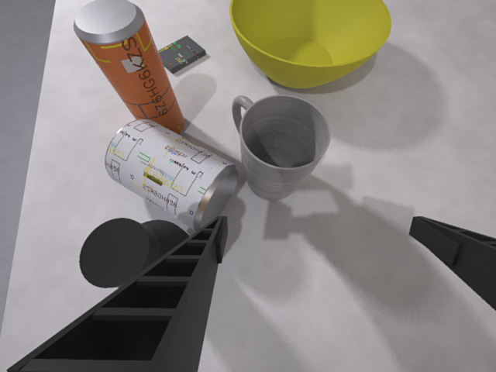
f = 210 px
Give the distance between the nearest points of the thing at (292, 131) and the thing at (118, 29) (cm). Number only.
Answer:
7
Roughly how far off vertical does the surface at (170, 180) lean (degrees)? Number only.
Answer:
65
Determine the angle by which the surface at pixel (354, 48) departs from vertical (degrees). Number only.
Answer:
37
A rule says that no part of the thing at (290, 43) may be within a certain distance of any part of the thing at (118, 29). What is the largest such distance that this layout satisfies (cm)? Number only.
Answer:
10
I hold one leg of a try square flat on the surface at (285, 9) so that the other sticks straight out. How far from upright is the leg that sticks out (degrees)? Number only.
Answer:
54
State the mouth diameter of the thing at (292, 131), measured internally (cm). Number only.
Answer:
7
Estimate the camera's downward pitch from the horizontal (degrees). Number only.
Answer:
67
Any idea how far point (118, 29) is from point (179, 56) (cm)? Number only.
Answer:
19
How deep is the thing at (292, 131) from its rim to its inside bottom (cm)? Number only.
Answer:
9
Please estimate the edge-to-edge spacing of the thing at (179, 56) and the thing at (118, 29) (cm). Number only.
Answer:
7
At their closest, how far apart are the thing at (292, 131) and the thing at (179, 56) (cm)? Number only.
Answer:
15
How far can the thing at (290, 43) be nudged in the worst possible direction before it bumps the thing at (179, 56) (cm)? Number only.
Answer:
6
